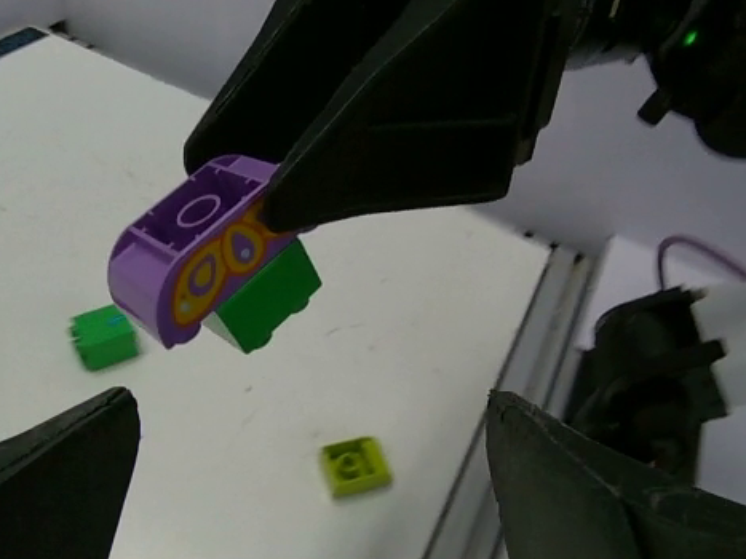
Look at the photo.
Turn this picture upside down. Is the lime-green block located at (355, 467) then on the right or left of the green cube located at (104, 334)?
left

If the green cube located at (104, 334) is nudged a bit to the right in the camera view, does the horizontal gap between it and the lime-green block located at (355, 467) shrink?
yes

